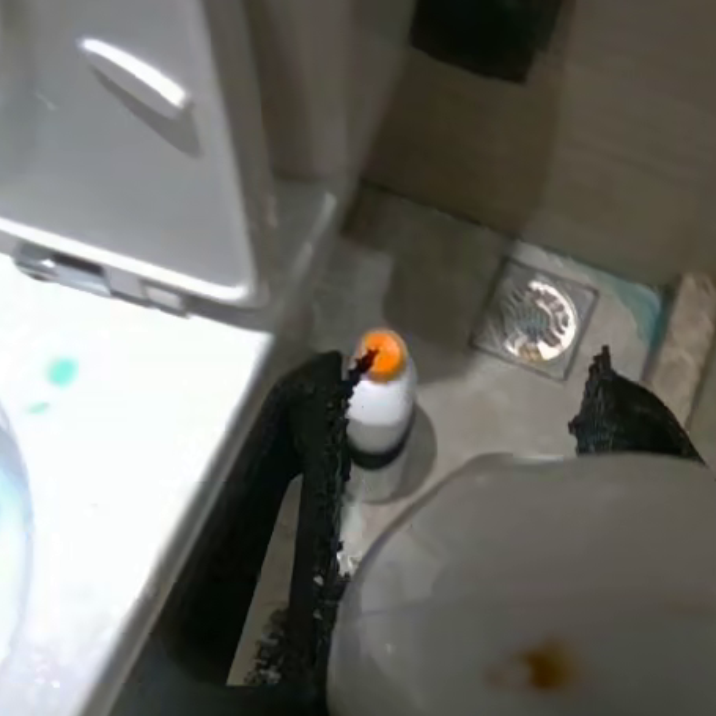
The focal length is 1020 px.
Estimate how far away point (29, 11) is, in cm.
36.4
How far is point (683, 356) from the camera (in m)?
0.94
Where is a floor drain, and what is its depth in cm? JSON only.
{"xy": [537, 313], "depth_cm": 99.6}
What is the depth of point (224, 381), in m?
0.54
